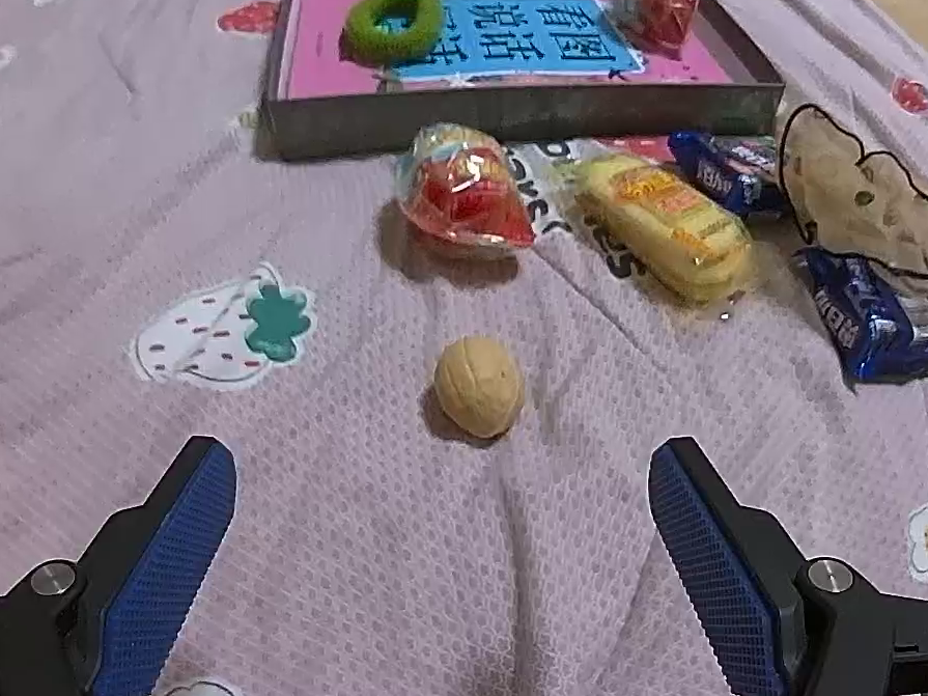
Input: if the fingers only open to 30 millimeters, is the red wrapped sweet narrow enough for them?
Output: No.
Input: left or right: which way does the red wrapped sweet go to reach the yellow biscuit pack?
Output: right
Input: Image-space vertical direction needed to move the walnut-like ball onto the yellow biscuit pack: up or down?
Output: up
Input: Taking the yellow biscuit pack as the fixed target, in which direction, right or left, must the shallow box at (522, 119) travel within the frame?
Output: right
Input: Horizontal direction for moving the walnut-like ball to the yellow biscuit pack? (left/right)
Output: right
